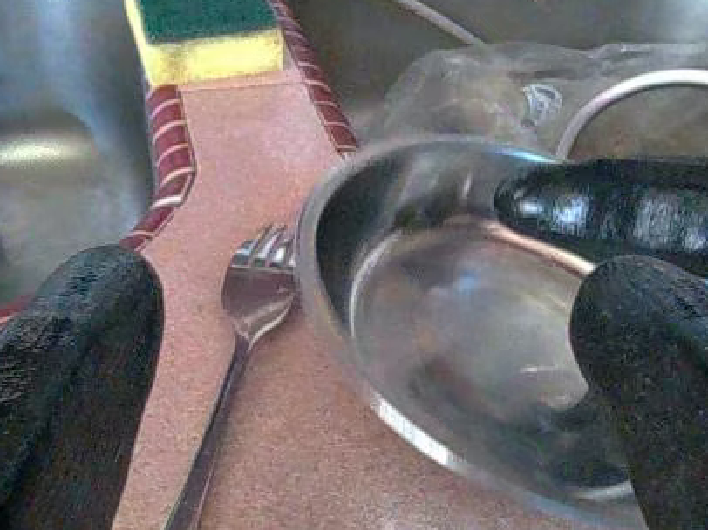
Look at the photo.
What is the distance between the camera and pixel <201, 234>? Maybe 10.1 in.
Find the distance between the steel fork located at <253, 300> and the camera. Around 9.1 in.
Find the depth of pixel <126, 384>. I'd say 3.4 in.
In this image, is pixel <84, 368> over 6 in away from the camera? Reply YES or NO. NO.
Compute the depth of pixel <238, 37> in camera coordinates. Roughly 13.1 in.
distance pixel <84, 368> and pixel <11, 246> Looks like 17.1 in.
